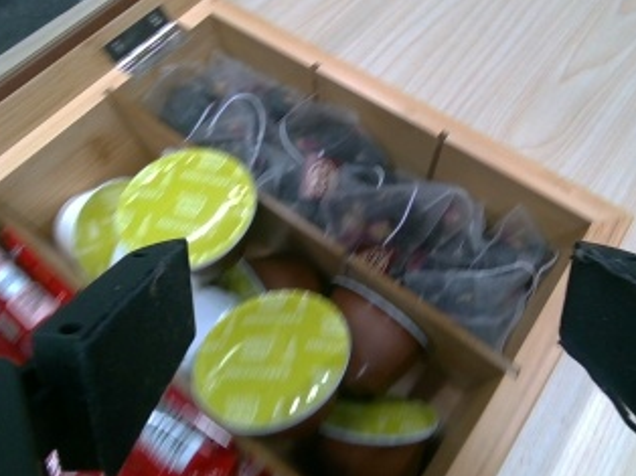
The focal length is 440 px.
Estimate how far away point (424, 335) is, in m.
0.171
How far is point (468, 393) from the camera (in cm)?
18.6
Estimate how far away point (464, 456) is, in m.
0.135
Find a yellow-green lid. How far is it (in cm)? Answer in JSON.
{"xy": [270, 359], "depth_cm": 14.5}
